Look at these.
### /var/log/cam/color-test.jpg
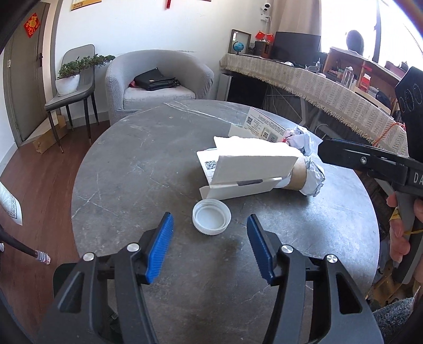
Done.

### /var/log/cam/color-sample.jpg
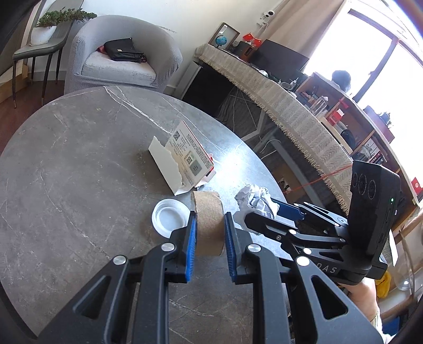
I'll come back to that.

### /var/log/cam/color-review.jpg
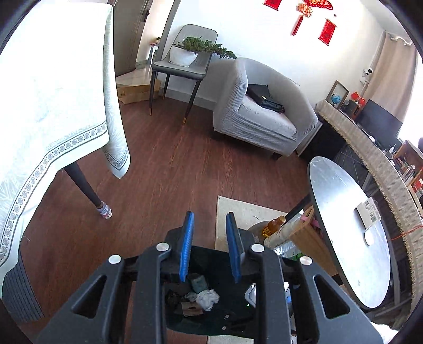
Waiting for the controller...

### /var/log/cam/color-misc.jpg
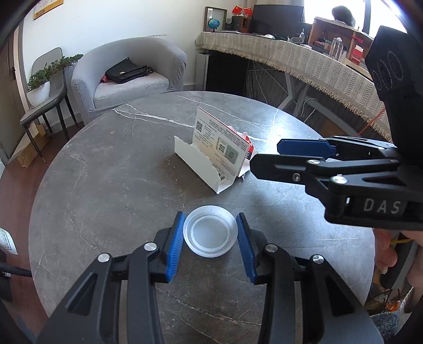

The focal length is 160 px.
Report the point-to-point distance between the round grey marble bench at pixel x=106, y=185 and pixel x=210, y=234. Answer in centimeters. It's about 11.9 cm.
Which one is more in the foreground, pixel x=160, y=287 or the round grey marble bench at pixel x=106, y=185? Looks like pixel x=160, y=287.
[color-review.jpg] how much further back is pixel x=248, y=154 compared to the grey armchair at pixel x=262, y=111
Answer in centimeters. Depth difference is 25.3 cm.
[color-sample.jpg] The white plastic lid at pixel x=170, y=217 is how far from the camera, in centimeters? Looks like 15.8 cm.
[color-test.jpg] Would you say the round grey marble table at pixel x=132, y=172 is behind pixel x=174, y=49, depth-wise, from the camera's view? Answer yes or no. no
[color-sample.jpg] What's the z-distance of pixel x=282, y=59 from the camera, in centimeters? 107.8 cm from the camera.
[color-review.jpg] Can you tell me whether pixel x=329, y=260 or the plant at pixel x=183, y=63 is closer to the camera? It looks like pixel x=329, y=260 is nearer.
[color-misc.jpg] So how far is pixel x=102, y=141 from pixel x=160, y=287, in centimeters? It's about 19.8 cm.
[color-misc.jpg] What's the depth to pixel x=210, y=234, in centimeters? Pixel x=210, y=234 sits about 11.2 cm away.
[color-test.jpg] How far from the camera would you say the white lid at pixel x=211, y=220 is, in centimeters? About 12.9 cm.
